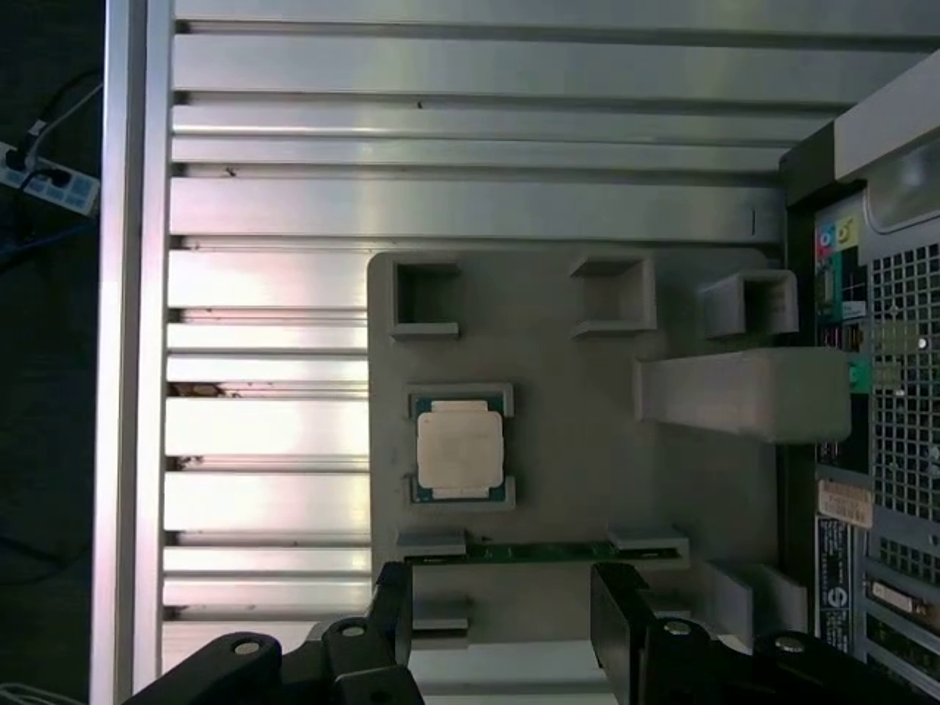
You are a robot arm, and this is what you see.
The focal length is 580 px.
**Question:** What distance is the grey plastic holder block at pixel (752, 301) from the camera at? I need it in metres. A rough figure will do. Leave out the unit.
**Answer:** 0.29

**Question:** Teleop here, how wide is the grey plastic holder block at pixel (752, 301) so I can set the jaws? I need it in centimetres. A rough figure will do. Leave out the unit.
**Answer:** 4

